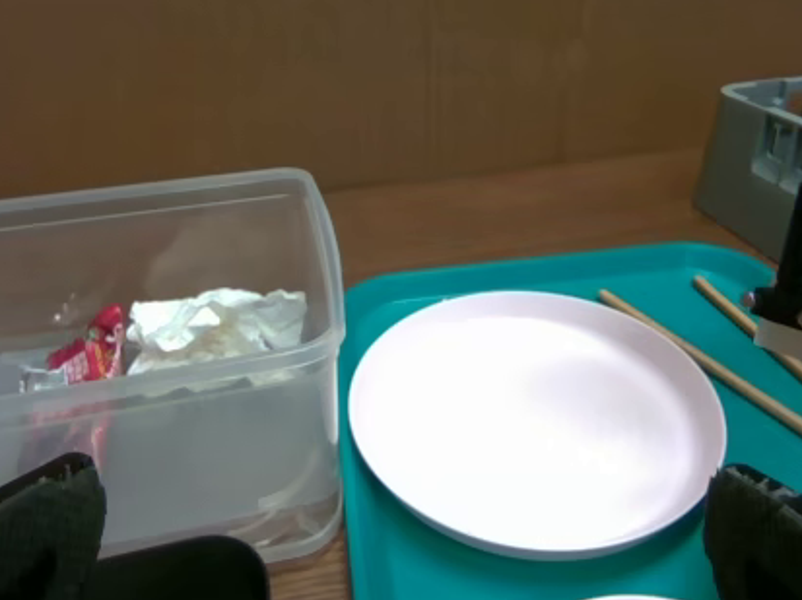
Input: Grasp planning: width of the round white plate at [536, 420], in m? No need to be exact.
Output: Approximately 0.18 m
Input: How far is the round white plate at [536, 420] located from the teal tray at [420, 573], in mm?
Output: Approximately 105 mm
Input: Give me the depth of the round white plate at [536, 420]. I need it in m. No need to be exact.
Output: Approximately 0.33 m
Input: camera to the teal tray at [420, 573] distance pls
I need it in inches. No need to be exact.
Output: Approximately 10 in
